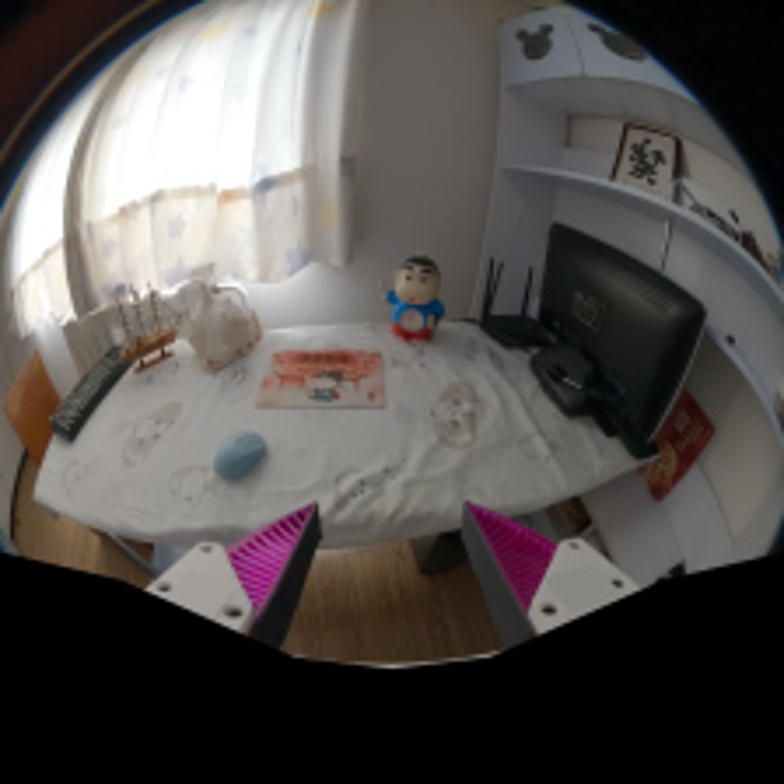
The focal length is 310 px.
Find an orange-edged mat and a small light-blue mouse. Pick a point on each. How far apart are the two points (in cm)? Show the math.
Orange-edged mat: at (323, 376), depth: about 65.3 cm
Small light-blue mouse: at (239, 456), depth: about 42.9 cm
Offset across the image: about 16.2 cm
Depth offset = 65.3 - 42.9 = 22.4 cm
Distance = sqrt(offset across the image^2 + depth offset^2) = sqrt(16.2^2 + 22.4^2) = 27.6 cm
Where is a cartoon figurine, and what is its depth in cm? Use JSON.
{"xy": [418, 299], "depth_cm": 69.5}
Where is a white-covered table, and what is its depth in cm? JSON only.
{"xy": [386, 449], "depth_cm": 51.4}
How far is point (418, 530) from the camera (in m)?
0.430
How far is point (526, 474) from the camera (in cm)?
49.1
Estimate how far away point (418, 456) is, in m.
0.507
